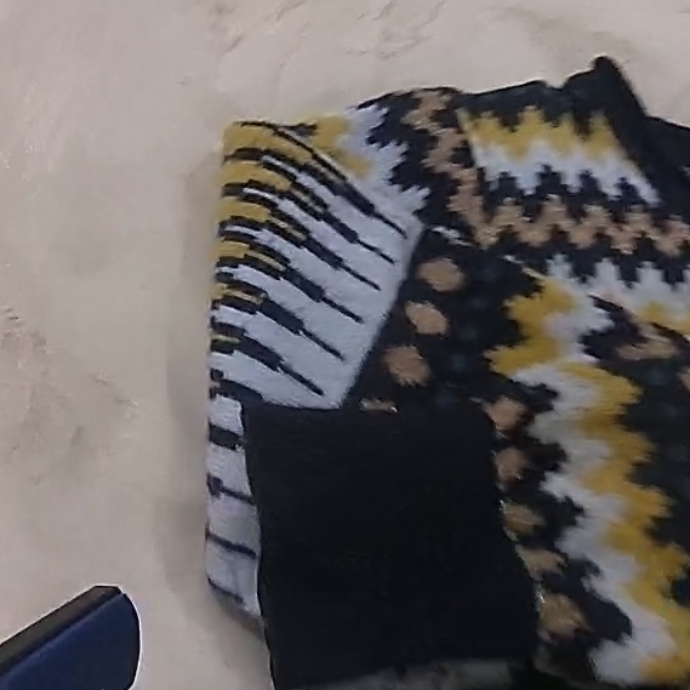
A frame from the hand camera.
- For someone standing in front of the camera and facing it, is the small knitted sweater @ x=680, y=408 to their right or left?
- left
- Which way should the camera turn, right or left, for the small knitted sweater @ x=680, y=408 to still be visible after whatever is at the centre of the current view has left the frame?
- right
